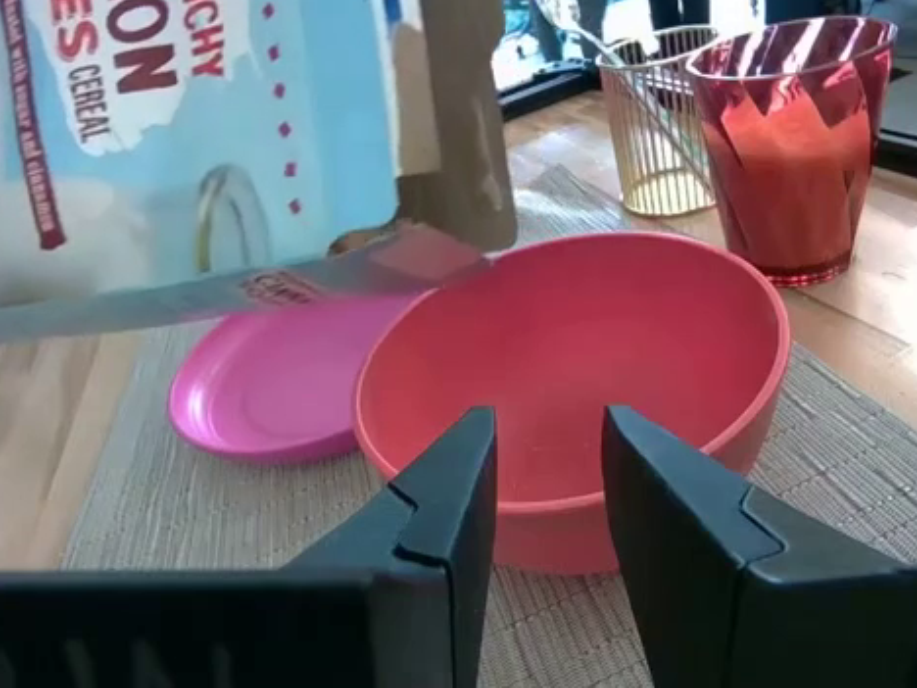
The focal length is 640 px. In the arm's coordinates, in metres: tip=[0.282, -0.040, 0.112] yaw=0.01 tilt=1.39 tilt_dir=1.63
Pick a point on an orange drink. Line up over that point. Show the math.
Orange drink: at (788, 140)
Where the gripper would land: below the picture
Offset right in the picture: about 0.113 m
Offset up in the picture: about 0.208 m
Picture right, in the arm's axes = (cos(yaw), sin(yaw)) = (cos(0.01), sin(0.01)) = (1.000, 0.010)
Picture up, in the arm's axes = (-sin(yaw), cos(yaw)) = (-0.010, 1.000)
Move = offset right * picture right + offset up * picture up = 0.113 * (1.000, 0.010) + 0.208 * (-0.010, 1.000) = (0.111, 0.209) m
Goal = tip + move = (0.282, -0.040) + (0.111, 0.209) = (0.393, 0.169) m
Length of the move = sqrt(0.111^2 + 0.209^2) = 0.237 m
Lined up before the move (within 0.02 m)? 0.237 >= 0.02, so no
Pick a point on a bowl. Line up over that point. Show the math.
Bowl: at (575, 387)
Where the gripper would land: below the picture
Offset right in the picture: about -0.005 m
Offset up in the picture: about 0.154 m
Picture right, in the arm's axes = (cos(yaw), sin(yaw)) = (cos(0.01), sin(0.01)) = (1.000, 0.010)
Picture up, in the arm's axes = (-sin(yaw), cos(yaw)) = (-0.010, 1.000)
Move = offset right * picture right + offset up * picture up = -0.005 * (1.000, 0.010) + 0.154 * (-0.010, 1.000) = (-0.007, 0.154) m
Goal = tip + move = (0.282, -0.040) + (-0.007, 0.154) = (0.275, 0.114) m
Length of the move = sqrt((-0.007)^2 + 0.154^2) = 0.154 m
Lined up before the move (within 0.02 m)? 0.154 >= 0.02, so no
